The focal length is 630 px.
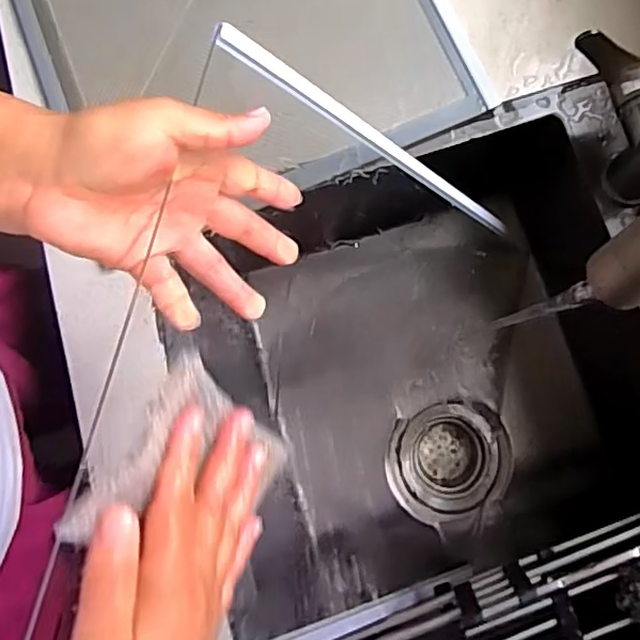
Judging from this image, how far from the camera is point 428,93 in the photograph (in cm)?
50.8

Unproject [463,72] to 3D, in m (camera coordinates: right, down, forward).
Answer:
(0.126, -0.218, 0.509)

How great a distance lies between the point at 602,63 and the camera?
410mm

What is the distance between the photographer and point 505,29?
512mm

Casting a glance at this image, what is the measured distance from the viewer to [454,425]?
740 millimetres

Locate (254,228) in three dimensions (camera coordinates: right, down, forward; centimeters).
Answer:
(-3.6, -5.7, 37.0)

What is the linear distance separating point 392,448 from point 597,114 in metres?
0.404

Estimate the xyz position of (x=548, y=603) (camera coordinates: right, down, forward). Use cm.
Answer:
(19.8, 23.1, 56.9)

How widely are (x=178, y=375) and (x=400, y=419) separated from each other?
16.26 inches

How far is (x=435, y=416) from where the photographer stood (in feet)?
2.330

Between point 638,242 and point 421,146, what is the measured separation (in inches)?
13.84

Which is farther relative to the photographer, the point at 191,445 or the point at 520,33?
the point at 520,33

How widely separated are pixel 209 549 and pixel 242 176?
7.57 inches

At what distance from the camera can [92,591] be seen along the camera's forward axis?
314 mm

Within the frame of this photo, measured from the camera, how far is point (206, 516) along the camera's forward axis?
352 mm

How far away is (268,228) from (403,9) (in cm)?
27.7

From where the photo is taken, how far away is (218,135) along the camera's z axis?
0.307m

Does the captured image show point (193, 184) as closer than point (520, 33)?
Yes

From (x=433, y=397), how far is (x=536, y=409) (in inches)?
8.50

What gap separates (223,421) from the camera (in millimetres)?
366
